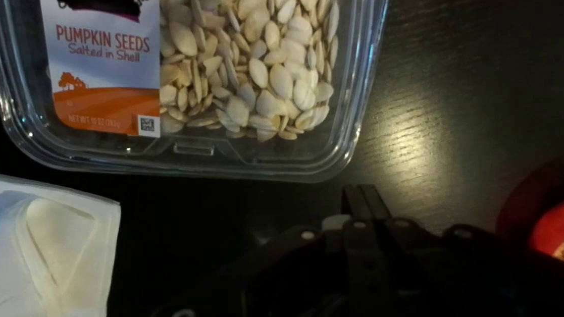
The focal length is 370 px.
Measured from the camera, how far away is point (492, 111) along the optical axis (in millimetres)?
286

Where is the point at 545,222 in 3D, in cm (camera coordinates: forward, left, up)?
(32.0, -23.3, -5.7)

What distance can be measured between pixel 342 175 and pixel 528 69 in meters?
0.160

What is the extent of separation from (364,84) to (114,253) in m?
0.243

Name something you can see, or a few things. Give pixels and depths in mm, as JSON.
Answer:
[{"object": "lunchbox", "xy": [252, 63], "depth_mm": 208}]

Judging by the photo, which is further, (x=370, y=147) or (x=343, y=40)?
(x=370, y=147)

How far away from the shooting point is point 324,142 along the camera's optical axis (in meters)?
0.250

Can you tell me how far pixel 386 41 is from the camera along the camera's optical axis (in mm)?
255

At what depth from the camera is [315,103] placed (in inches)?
8.89

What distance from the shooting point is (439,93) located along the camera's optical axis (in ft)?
0.904

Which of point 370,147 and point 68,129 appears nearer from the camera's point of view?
point 68,129

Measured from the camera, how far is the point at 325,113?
0.771ft

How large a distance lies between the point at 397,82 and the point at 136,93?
17.8 centimetres

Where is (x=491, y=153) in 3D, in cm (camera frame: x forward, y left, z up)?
(30.3, -17.4, 0.4)

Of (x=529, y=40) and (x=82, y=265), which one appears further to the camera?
(x=82, y=265)

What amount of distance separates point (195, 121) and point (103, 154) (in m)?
0.053

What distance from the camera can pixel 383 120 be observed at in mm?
281

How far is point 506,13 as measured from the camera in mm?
253
